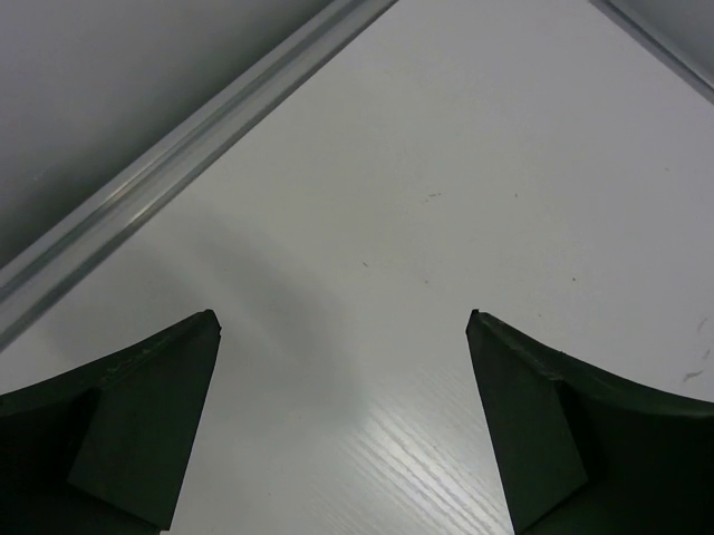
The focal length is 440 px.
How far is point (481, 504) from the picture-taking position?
26.7 cm

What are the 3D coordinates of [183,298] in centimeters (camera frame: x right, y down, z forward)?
(-11.0, 1.9, 27.0)

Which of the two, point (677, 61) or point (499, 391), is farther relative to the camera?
point (677, 61)

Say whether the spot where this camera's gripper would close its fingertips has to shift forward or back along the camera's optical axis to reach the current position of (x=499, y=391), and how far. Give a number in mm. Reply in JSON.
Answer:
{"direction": "back", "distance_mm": 30}

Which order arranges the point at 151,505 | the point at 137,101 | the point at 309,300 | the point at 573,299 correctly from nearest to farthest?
1. the point at 151,505
2. the point at 309,300
3. the point at 573,299
4. the point at 137,101

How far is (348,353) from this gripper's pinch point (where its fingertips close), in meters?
0.13

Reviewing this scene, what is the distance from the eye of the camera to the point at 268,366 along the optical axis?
10.55 inches

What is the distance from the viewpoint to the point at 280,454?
257mm

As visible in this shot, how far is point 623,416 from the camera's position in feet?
0.21

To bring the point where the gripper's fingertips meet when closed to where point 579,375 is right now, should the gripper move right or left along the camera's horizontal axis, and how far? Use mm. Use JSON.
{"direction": "right", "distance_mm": 51}

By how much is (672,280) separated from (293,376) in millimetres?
287

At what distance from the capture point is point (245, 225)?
287 millimetres

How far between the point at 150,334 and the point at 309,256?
0.11 meters

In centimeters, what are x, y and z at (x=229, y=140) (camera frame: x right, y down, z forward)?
(-9.3, -8.9, 30.6)

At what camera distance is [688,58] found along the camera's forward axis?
39.7 cm

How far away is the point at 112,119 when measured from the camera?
347 mm

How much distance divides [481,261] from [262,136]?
17.6 cm

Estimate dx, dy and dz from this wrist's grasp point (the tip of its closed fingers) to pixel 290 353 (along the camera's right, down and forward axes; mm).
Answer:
(-37, 35, 122)

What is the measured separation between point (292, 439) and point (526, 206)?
228 mm

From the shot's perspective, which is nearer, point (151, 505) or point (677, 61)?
point (151, 505)

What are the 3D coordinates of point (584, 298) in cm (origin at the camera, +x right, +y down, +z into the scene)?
(15.9, 2.2, 31.1)

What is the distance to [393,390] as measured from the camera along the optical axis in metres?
0.28

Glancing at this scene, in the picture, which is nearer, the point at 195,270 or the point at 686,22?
the point at 195,270

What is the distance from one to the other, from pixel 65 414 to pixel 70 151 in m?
0.34

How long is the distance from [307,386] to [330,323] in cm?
4.1

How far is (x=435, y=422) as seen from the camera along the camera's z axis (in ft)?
0.90

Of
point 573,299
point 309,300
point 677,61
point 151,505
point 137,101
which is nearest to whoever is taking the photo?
point 151,505
